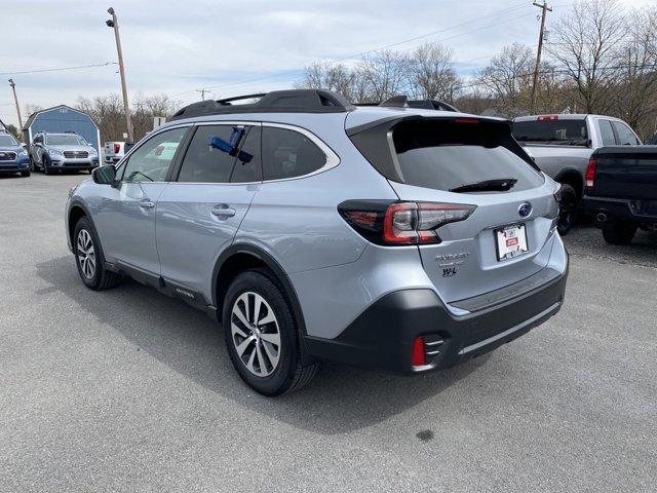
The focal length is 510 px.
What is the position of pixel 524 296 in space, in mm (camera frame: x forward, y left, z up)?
(2807, -1085, -276)

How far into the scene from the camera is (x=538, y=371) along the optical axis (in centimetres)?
343

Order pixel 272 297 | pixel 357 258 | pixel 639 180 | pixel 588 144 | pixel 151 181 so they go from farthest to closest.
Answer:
pixel 588 144, pixel 639 180, pixel 151 181, pixel 272 297, pixel 357 258

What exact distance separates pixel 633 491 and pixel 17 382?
3556mm

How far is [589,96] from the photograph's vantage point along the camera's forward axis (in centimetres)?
3055

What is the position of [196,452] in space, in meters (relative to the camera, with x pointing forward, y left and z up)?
(2.57, 0.67, -1.05)

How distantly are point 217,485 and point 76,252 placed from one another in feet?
12.8

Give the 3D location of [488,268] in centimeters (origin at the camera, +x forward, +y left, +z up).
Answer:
(269, -85, -12)

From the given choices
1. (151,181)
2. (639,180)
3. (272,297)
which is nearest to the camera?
(272,297)

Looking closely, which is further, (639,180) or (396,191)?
(639,180)

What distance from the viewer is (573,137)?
8.41 metres

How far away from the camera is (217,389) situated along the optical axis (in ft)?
10.5

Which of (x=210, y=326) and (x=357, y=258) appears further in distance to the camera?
(x=210, y=326)

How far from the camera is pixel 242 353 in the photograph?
10.5 feet

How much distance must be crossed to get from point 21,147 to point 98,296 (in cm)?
1902

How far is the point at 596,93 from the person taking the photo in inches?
1197

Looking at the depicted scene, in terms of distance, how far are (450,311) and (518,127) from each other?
7.65 meters

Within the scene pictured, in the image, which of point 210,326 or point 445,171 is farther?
point 210,326

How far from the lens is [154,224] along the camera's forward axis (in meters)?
3.89

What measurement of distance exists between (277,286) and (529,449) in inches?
62.1

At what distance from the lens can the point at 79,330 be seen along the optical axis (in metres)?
4.17

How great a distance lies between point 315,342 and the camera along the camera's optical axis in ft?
8.75

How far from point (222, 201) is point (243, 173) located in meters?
0.23
